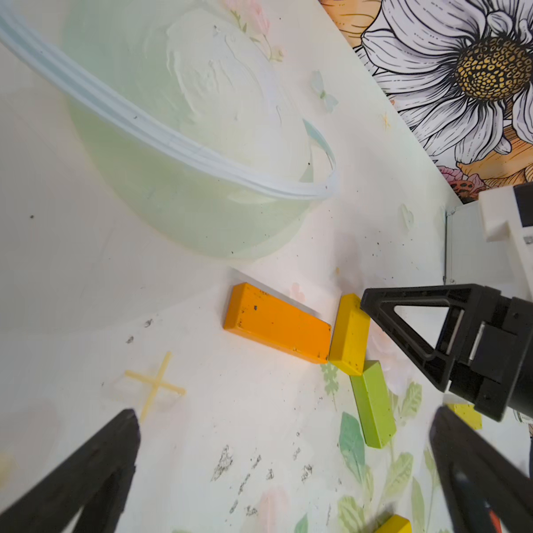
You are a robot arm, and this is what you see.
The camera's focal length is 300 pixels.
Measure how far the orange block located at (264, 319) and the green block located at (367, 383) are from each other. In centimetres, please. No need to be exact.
approx. 12 cm

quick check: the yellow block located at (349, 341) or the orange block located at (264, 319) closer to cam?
the orange block

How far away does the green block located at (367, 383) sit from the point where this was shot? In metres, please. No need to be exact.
approx. 0.25 m

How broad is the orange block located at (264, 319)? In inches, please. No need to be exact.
approx. 1 in

